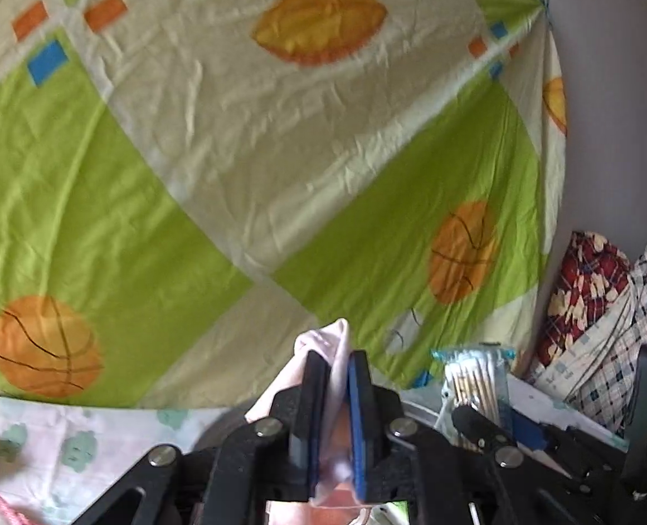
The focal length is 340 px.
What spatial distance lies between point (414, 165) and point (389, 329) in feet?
0.726

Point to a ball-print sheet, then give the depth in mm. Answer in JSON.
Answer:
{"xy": [235, 146], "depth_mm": 300}

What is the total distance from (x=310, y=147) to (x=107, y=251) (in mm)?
224

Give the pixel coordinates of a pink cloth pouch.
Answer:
[316,519]

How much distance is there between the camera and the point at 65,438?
0.836ft

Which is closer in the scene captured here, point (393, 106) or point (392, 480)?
point (392, 480)

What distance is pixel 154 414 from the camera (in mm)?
339

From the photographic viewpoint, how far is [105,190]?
0.257 metres

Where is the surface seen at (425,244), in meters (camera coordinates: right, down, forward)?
(0.138, -0.026, 0.448)

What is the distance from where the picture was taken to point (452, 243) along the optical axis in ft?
1.501

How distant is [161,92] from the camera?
0.843 feet

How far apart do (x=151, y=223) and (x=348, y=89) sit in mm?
241

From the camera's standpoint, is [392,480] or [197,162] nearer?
[392,480]

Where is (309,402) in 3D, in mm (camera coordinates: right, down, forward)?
(-4, 40, 91)

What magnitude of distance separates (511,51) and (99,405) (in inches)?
30.66

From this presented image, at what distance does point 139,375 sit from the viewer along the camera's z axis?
33.5 centimetres

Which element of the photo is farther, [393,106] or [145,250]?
[393,106]

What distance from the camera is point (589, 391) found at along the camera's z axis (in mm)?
568

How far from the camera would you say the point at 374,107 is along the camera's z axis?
13.91 inches
